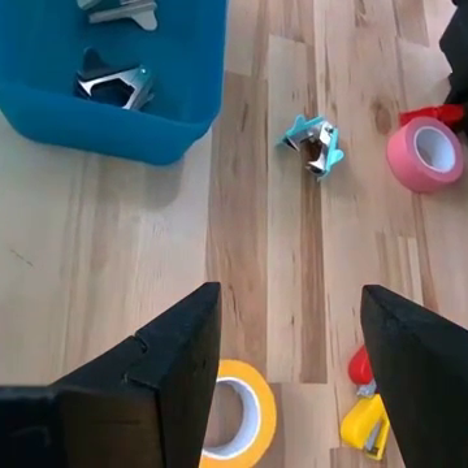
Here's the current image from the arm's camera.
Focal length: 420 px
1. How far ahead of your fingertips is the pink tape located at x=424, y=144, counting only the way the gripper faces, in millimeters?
269 millimeters
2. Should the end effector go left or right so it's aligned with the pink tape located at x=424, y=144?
right
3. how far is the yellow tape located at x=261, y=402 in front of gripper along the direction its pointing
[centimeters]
9.7 centimeters
